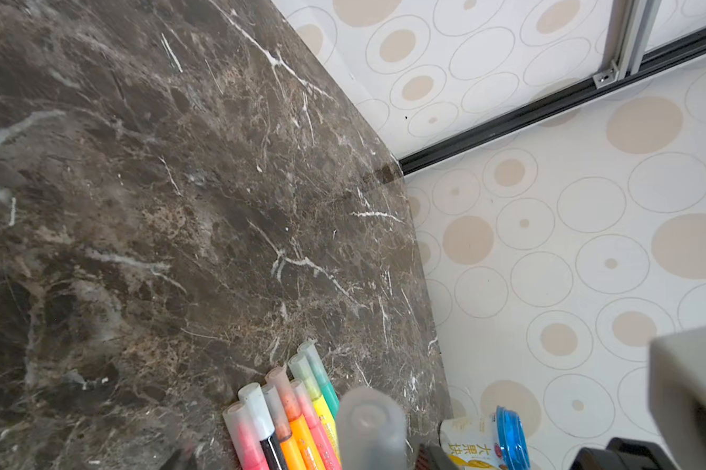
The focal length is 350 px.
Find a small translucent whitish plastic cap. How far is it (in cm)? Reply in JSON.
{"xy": [252, 399], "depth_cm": 22.8}
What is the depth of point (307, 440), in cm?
26.7
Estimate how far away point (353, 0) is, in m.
0.495
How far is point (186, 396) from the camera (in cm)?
20.2
